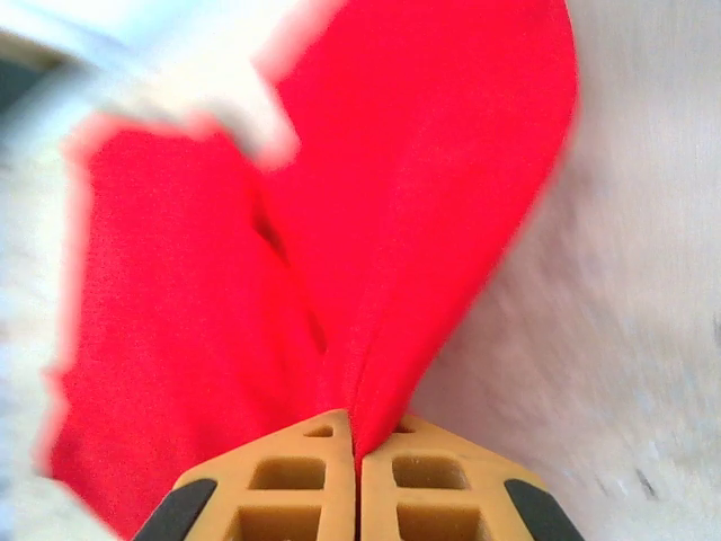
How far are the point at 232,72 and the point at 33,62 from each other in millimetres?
387

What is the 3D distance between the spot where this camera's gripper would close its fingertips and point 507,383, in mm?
148

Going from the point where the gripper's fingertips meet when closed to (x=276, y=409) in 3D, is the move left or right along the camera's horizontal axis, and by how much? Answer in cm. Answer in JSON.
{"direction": "left", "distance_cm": 5.2}

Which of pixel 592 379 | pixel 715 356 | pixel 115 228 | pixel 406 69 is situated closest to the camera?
pixel 715 356

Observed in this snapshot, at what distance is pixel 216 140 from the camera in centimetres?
33.9

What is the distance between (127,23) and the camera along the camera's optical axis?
0.507m

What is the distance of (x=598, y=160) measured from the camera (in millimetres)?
197

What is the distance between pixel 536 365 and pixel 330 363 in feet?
0.368

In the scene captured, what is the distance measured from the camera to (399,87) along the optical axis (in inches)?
9.37

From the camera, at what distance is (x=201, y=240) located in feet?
1.060

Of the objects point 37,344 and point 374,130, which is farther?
point 37,344

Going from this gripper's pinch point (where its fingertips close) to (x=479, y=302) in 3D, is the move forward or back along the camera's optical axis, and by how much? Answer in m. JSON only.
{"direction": "forward", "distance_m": 0.134}

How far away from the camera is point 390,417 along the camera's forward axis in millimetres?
82

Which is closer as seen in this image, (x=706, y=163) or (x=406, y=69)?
(x=706, y=163)

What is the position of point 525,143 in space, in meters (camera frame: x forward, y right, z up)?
(0.194, 0.074, 0.055)

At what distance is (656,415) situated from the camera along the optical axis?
0.185m

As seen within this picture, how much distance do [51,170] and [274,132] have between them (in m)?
0.375

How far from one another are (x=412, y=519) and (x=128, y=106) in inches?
18.61

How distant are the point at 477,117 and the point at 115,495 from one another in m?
0.402

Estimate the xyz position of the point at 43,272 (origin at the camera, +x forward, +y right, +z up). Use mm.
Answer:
(537, -384, -5)

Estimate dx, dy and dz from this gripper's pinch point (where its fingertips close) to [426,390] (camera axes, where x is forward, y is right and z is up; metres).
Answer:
(0.151, 0.037, -0.034)

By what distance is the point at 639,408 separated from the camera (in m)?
0.188

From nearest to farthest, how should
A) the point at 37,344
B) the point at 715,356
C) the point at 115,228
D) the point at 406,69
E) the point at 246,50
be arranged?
the point at 715,356 < the point at 406,69 < the point at 246,50 < the point at 115,228 < the point at 37,344

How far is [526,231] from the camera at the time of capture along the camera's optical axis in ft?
0.707

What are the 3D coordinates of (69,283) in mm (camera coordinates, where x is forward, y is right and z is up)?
(496, -325, -18)

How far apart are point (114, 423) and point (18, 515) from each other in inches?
14.58
